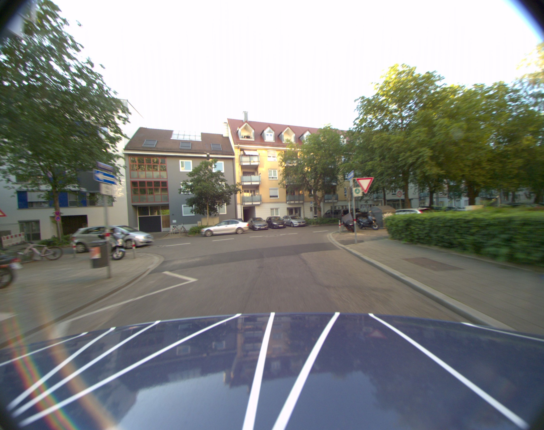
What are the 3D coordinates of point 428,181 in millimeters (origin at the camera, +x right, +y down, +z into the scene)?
(12659, -2919, 15553)

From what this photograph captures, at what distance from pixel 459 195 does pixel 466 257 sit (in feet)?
147

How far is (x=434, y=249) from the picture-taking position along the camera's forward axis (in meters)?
6.68

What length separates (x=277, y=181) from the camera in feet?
95.3

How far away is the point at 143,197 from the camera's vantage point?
2346cm

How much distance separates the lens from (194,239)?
16.1 metres

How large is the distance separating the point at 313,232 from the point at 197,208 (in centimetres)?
1241

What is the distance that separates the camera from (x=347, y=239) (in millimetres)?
11188

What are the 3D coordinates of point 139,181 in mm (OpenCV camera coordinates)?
(-16584, -4380, 23729)

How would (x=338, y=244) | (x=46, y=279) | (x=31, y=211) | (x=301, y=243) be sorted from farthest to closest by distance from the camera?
1. (x=31, y=211)
2. (x=301, y=243)
3. (x=338, y=244)
4. (x=46, y=279)

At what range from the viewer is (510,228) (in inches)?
168

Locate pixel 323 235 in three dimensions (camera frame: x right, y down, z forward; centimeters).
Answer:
(374, 132, 1404)

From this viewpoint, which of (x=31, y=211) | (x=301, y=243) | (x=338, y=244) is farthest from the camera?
(x=31, y=211)

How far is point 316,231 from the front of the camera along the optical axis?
653 inches

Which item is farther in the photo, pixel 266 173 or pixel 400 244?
pixel 266 173

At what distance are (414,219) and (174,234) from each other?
22.4 metres

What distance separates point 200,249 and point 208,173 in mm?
12388

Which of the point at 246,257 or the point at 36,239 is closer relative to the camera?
the point at 246,257

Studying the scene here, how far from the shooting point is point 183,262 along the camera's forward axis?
25.7 ft

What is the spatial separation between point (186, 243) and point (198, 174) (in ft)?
31.4

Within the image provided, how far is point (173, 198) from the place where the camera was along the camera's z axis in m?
24.5

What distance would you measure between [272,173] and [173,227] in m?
15.5

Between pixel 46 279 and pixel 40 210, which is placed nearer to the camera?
pixel 46 279
